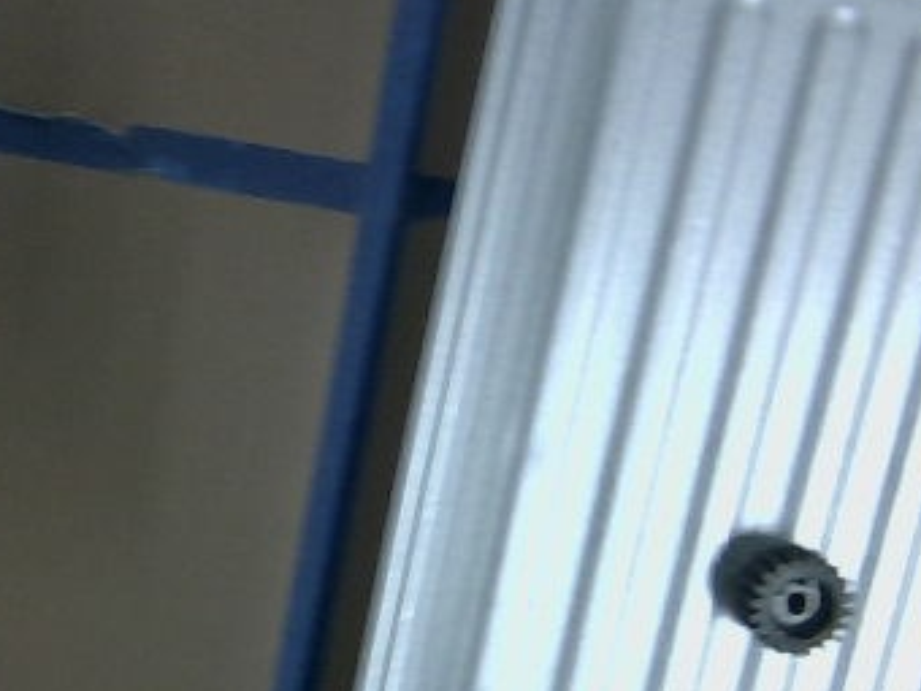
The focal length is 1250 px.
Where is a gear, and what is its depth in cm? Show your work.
Location: (778, 583)
Edges: (728, 542), (832, 637)
Apparent size = √((832 - 728)² + (637 - 542)²) = 141 px
Real size ≈ 2.8 cm
Distance = focal length · real size / apparent size = 1250 · 2.8 / 141 = 24.8 cm
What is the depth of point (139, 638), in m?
0.259
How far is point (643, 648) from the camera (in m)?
0.264
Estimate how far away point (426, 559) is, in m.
0.257
